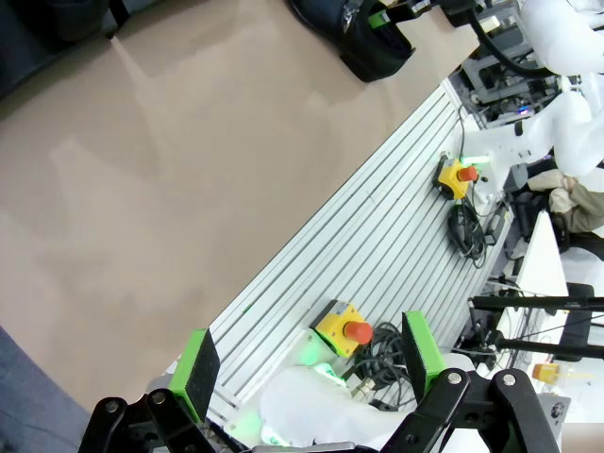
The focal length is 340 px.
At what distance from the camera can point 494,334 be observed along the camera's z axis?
819mm

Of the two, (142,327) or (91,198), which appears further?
(142,327)

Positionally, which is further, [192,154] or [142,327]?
[192,154]

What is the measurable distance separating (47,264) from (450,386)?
1.222ft

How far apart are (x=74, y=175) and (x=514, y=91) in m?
2.831

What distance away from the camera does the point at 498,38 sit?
83.49 inches

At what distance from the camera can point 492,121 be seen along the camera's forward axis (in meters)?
2.485

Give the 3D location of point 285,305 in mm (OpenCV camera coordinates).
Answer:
(-31, 129, 595)

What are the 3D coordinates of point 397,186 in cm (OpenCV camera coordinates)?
(21.7, -10.4, 75.8)

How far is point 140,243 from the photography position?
34.8cm

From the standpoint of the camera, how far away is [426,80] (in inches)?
25.02

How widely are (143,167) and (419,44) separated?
61.4cm

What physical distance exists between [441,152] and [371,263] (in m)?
0.393

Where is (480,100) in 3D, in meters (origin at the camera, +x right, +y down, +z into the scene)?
(1.426, -1.055, 2.350)

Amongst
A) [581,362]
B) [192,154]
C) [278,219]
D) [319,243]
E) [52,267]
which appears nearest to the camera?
[52,267]

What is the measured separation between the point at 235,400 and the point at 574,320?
1.728 m

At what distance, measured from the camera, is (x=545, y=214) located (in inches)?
41.83

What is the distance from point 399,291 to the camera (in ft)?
2.454

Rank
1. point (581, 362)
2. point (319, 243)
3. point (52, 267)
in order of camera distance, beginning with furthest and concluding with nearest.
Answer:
point (581, 362), point (319, 243), point (52, 267)

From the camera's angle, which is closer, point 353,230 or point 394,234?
point 353,230

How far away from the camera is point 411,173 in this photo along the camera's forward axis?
31.00 inches

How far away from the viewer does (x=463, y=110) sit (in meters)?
0.945

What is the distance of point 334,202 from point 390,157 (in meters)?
0.199
